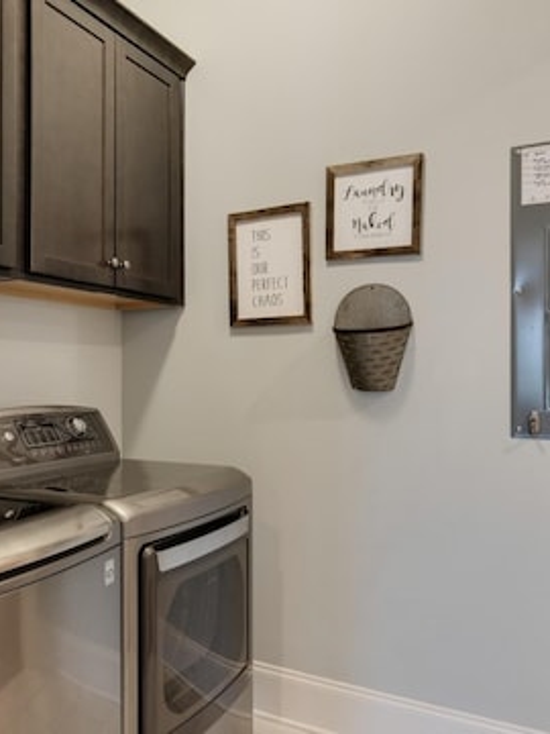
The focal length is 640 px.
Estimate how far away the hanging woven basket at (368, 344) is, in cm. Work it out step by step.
Edges: (372, 283), (372, 392)
Actual size ≈ 34.1 cm
Apparent size = 392 − 283 = 109 px
Distance from the camera = focal length × actual size / apparent size = 640 × 34.1 / 109 = 200.2 cm
